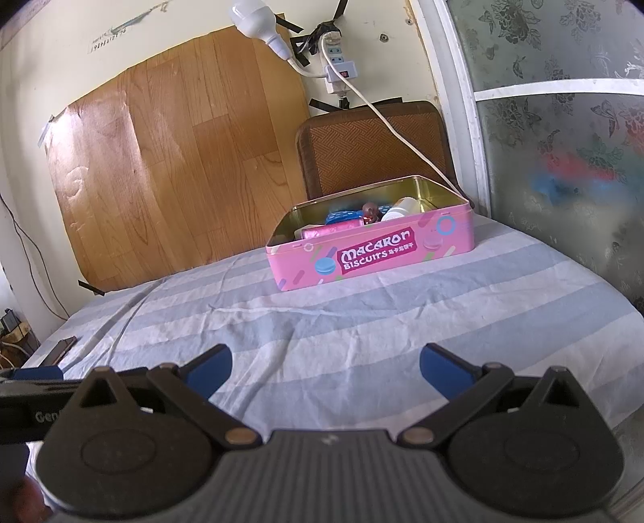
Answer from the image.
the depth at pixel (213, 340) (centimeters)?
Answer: 35.7 centimeters from the camera.
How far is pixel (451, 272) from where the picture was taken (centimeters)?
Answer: Its depth is about 35.7 centimeters.
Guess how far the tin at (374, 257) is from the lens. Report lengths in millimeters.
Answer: It's about 404 millimeters away.
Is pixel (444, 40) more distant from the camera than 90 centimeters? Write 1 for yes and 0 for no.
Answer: 0
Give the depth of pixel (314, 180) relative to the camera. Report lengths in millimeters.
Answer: Close to 660 millimeters.
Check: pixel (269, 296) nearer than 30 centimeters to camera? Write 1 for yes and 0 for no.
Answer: 0
